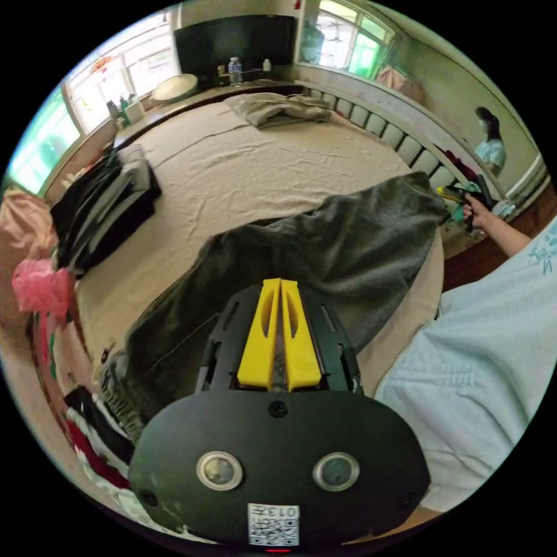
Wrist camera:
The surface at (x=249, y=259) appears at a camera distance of 28.8 cm.
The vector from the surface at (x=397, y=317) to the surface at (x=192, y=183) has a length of 63.4 cm.
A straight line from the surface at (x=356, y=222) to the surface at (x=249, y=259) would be 25.0 cm long.
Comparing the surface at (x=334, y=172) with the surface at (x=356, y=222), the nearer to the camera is the surface at (x=356, y=222).
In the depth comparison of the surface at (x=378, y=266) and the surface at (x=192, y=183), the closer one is the surface at (x=378, y=266).
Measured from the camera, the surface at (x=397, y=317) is 31.5 cm away.
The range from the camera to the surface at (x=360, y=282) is 29.9 cm.
